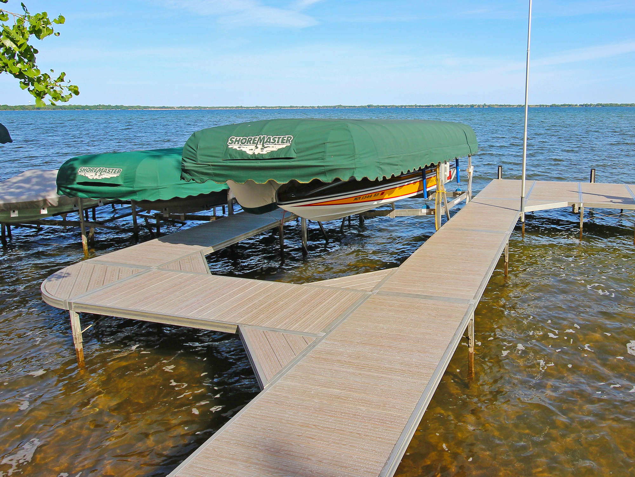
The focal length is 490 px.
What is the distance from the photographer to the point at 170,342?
25.3 feet

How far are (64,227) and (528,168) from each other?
2459 cm

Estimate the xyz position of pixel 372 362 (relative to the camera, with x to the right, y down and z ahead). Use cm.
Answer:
(54, 122, 485)

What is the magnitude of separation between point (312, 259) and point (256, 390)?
19.7 ft

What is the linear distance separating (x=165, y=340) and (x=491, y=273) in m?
5.18

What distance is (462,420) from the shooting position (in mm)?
5652

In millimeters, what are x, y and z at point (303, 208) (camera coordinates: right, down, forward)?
(-281, -617, 9992)

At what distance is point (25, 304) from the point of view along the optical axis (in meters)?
9.32

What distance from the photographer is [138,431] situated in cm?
552

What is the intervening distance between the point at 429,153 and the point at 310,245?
508 cm

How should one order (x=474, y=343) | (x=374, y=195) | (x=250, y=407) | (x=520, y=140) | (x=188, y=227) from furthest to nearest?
(x=520, y=140), (x=188, y=227), (x=374, y=195), (x=474, y=343), (x=250, y=407)

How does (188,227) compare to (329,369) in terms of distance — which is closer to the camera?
(329,369)

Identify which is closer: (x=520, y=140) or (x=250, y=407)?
(x=250, y=407)

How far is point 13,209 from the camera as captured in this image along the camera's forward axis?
39.0ft

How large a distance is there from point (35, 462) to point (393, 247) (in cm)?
979

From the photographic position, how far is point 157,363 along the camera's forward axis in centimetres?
703

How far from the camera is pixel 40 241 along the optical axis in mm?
14273

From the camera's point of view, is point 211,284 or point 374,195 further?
point 374,195

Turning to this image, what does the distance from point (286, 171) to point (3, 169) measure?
92.2 ft

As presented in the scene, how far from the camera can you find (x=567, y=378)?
6516mm

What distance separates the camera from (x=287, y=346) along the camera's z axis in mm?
5391

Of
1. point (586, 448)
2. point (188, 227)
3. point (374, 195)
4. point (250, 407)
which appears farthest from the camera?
point (188, 227)

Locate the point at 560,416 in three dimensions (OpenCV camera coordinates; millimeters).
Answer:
(2831, 2073, 5715)
